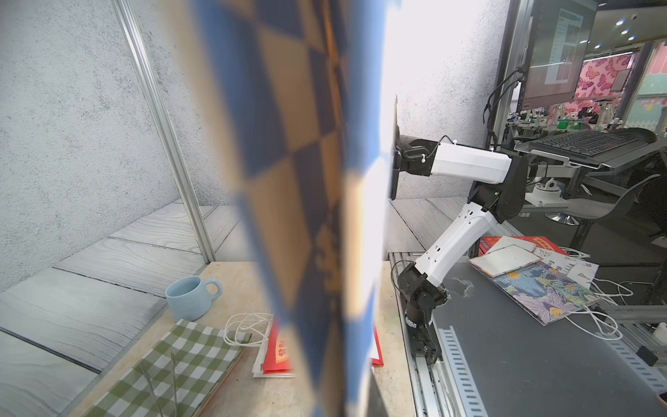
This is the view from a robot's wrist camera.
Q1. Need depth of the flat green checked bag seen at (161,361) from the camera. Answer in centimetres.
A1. 51.6

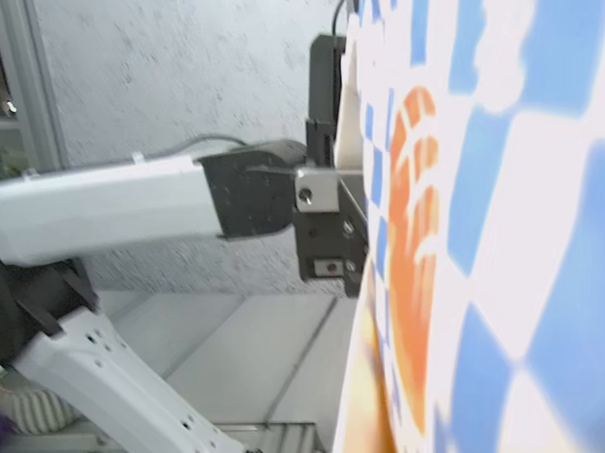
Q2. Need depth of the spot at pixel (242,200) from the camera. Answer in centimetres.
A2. 41.0

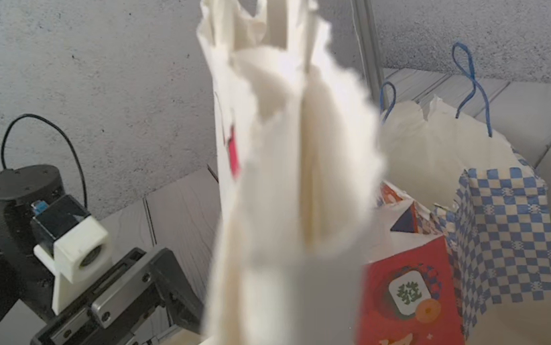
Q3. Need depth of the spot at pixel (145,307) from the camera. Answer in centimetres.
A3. 37.8

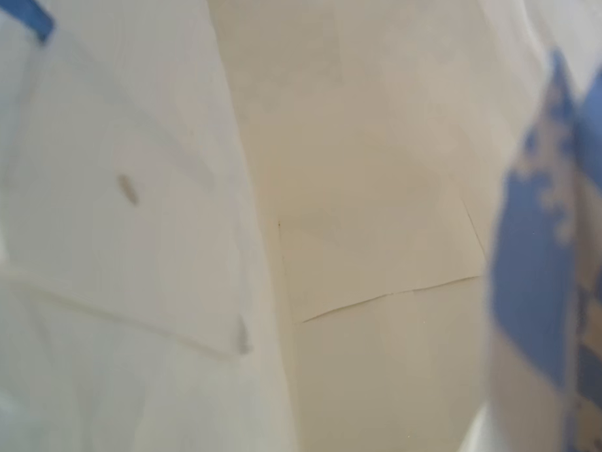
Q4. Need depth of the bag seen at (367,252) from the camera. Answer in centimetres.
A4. 33.5

